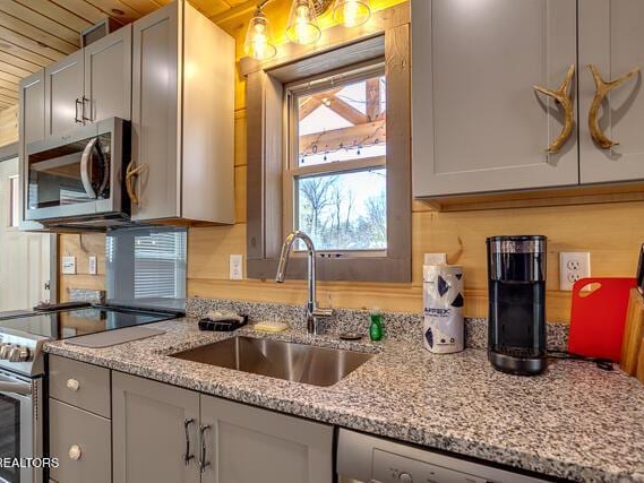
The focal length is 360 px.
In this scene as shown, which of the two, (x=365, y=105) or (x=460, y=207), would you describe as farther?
(x=365, y=105)

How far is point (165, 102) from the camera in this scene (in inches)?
61.0

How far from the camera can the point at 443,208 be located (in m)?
1.30

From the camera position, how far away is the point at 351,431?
75 centimetres

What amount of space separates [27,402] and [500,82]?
1.89 metres

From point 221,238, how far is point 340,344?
0.88 meters

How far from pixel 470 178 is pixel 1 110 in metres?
3.86

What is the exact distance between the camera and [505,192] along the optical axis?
3.22 ft

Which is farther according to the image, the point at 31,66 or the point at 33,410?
the point at 31,66

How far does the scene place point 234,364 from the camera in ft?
4.86

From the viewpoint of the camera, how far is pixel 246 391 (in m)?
0.88

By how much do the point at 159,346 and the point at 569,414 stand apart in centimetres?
120

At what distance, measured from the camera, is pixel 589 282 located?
1.06 m

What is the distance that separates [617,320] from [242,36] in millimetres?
1908

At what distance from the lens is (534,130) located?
0.92 metres

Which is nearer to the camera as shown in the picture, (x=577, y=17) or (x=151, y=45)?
(x=577, y=17)

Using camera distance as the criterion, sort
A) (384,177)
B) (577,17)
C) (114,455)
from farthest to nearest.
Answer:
(384,177) → (114,455) → (577,17)

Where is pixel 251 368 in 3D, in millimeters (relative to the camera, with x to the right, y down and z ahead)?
(-284, 514, 1478)

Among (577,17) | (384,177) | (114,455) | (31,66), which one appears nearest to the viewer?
(577,17)

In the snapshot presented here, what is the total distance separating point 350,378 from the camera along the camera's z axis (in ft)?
3.12

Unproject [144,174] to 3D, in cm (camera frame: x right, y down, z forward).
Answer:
(-78, -29, 161)

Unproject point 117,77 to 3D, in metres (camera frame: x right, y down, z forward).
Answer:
(-0.96, -0.77, 1.70)

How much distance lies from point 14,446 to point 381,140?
74.6 inches
